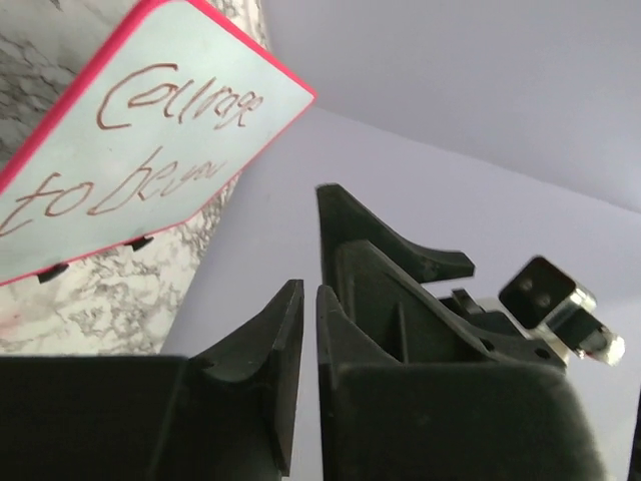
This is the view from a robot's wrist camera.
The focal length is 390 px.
Prompt: is point column 497, row 245 nearer to camera compared to point column 61, row 262
A. No B. Yes
Response: A

Prompt: is point column 377, row 56 nearer to camera compared to point column 74, row 218
A. No B. Yes
Response: A

Prompt: is point column 298, row 118 nearer to camera compared to point column 427, row 343
A. Yes B. No
Response: B

Prompt: Measure point column 497, row 245 to point column 61, row 262, straight line.
A. 1363 mm B. 2244 mm C. 828 mm
Response: C

